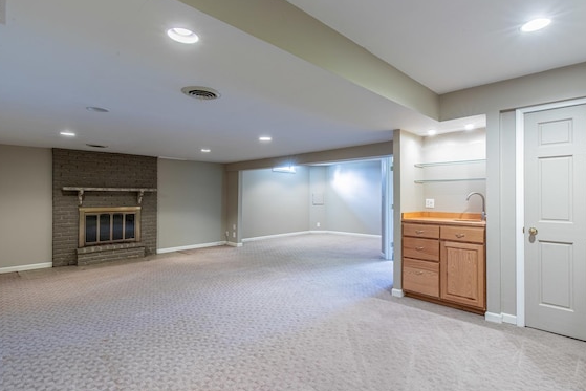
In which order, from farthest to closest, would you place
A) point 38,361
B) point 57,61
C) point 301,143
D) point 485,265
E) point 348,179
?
1. point 348,179
2. point 301,143
3. point 485,265
4. point 38,361
5. point 57,61

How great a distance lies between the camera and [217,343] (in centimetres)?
276

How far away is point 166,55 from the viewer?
6.45 feet

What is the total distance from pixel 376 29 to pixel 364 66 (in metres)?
0.33

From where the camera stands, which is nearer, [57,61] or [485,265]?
[57,61]

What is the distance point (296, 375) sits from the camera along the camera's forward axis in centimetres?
223

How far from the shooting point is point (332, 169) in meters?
10.5

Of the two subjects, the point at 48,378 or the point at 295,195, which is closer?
the point at 48,378

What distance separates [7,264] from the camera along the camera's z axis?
5.52 m

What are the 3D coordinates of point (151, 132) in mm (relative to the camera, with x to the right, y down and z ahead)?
(-2028, -906, 4448)

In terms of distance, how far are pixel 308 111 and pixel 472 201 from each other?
2322mm

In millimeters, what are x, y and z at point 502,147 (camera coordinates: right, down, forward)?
(2173, -499, 3063)

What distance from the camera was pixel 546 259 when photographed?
2838 millimetres

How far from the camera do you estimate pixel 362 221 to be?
9725 mm

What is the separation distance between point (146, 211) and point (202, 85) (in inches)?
207

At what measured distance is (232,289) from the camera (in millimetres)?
4318

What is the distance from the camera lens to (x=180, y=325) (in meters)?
3.15

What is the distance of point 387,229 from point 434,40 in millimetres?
4582

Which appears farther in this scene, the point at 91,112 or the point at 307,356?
the point at 91,112

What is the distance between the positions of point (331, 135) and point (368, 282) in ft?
7.59

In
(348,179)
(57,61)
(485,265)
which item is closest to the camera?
(57,61)

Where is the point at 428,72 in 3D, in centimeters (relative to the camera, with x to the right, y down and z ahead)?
(131, -118, 287)

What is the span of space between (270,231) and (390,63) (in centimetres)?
726
